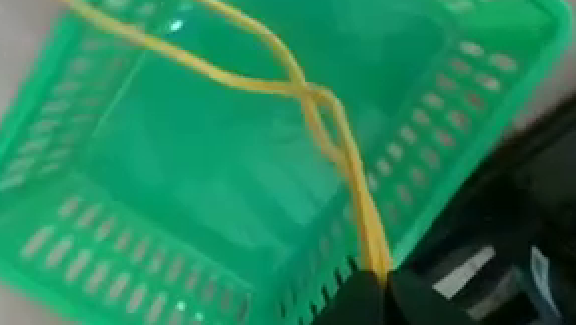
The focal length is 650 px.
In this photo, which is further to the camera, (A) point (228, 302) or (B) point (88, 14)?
(A) point (228, 302)

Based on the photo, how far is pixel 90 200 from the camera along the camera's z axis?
0.24 meters

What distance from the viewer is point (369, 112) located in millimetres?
232

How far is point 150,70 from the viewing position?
229mm

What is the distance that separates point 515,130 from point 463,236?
0.04 meters

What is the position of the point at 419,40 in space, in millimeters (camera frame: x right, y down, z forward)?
(46, -42, 225)

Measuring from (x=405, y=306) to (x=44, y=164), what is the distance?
0.513ft

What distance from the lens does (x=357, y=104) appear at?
23.1 centimetres

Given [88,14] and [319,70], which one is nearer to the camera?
[88,14]

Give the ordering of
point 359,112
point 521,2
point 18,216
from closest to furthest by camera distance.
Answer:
point 521,2 → point 18,216 → point 359,112

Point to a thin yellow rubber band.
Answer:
(222, 26)

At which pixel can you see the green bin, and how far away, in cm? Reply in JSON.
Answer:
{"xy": [268, 122], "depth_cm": 23.3}

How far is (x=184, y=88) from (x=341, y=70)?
55 mm

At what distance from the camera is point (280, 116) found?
0.23 meters

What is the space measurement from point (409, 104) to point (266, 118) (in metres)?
0.05

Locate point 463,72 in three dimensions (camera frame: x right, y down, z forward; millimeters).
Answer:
(57, -29, 210)

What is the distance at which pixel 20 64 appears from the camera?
0.23 meters

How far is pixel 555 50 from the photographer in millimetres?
171

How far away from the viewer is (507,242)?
218mm
